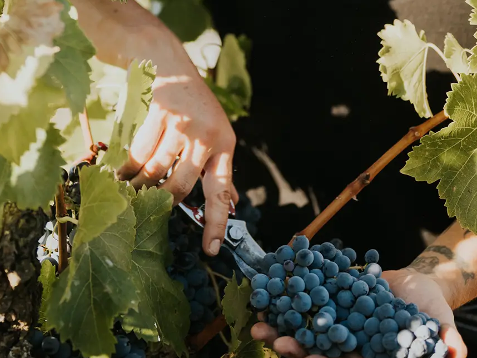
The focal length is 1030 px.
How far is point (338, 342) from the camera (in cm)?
86.2
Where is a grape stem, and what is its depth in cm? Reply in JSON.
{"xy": [375, 170], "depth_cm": 97.3}
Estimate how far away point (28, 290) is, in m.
0.835
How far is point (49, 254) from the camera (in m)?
0.898
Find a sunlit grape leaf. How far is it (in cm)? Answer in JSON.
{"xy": [96, 268], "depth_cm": 79.7}
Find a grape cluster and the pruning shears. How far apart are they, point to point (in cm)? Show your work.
Grape cluster: at (345, 309), depth ≈ 88.3 cm
Pruning shears: at (233, 239), depth ≈ 95.7 cm
Gap in the image plane ≈ 10.5 cm
Depth gap = 95.7 - 88.3 = 7.4 cm
Total distance = √(gap in the image plane² + depth gap²) = √(10.5² + 7.4²) = 12.8 cm
